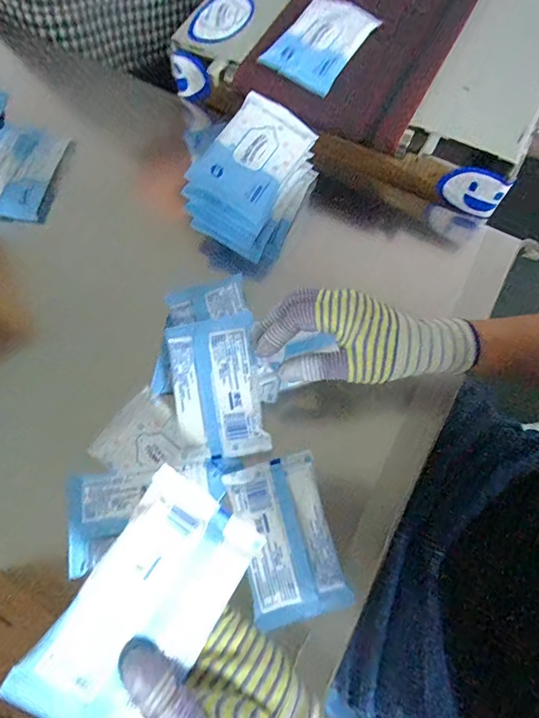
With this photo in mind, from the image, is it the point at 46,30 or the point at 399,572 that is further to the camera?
the point at 46,30

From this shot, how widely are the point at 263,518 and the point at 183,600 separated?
0.14m

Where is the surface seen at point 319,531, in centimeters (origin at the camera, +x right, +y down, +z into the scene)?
(4.4, 15.3, 39.1)

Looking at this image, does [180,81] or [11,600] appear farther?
[180,81]

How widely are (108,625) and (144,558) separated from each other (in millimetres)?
38

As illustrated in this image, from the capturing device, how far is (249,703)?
0.809ft

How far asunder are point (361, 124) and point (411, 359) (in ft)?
1.40

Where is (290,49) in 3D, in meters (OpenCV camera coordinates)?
(0.024, -0.355, 0.492)

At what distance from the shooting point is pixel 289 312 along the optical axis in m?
0.34

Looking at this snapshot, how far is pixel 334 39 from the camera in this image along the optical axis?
49.8 cm

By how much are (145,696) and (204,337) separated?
0.27m

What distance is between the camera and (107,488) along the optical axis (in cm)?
40.7

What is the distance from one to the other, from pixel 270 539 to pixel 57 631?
194 mm

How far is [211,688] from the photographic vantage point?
255mm

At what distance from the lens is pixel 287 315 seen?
13.51 inches

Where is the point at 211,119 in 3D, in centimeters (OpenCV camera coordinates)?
(-8.5, -34.9, 62.9)

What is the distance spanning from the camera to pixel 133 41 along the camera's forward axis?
2.665ft

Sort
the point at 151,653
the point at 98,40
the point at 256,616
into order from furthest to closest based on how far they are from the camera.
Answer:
the point at 98,40 → the point at 256,616 → the point at 151,653

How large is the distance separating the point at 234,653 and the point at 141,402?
0.24 metres

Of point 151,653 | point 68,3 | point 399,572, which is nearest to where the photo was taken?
point 151,653

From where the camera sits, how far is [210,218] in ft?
1.52

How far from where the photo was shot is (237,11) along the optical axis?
1.809 feet

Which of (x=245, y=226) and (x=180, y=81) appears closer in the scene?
(x=245, y=226)
